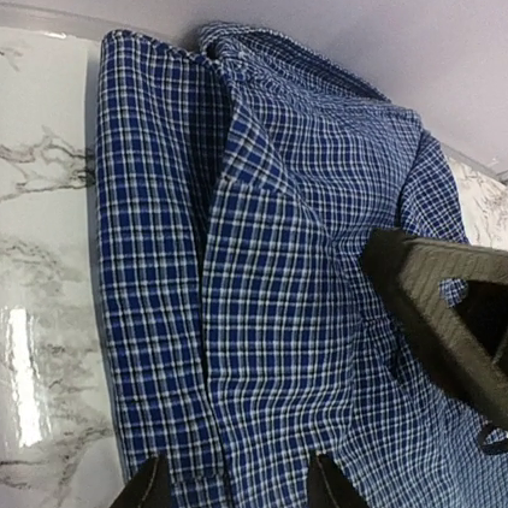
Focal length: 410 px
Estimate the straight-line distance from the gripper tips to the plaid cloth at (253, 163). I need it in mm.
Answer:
roughly 112 mm
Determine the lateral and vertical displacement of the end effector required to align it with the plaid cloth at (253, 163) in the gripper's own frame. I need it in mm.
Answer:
6 mm right, 58 mm up
